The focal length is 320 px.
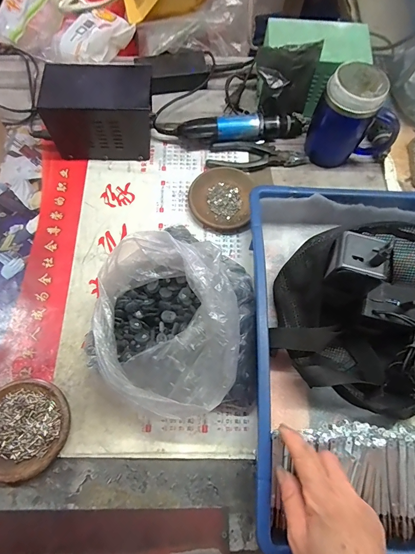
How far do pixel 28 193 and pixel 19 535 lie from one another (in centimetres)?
47.3

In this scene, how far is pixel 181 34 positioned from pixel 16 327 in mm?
600

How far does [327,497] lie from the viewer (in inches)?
9.71

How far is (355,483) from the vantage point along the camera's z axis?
0.311 metres

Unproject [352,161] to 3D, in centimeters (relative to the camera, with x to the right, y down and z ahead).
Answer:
(25.1, -19.9, 58.0)

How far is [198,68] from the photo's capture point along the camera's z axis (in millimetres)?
583

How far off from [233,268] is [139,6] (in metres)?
0.556

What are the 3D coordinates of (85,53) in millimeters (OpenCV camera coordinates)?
(-208, -376, 560)

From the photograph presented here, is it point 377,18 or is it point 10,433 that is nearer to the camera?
point 10,433

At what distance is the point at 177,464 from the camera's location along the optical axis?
375 millimetres

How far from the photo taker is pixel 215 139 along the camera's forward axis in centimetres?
55.3

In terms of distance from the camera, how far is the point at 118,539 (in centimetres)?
33.9

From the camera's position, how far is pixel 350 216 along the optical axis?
1.568ft

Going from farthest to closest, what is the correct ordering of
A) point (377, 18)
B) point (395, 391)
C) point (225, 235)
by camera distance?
point (377, 18) → point (225, 235) → point (395, 391)

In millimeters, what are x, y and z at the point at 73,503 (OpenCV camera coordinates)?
(-157, 266, 351)

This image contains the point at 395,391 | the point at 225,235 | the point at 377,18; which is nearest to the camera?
the point at 395,391

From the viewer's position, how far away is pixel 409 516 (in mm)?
304

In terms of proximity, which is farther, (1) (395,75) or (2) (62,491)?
(1) (395,75)

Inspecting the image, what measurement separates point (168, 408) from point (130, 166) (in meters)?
0.402

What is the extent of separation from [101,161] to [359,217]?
0.420 metres

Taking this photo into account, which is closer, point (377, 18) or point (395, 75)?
point (395, 75)

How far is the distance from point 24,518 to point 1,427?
4.17 inches

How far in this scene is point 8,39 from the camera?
2.085 feet
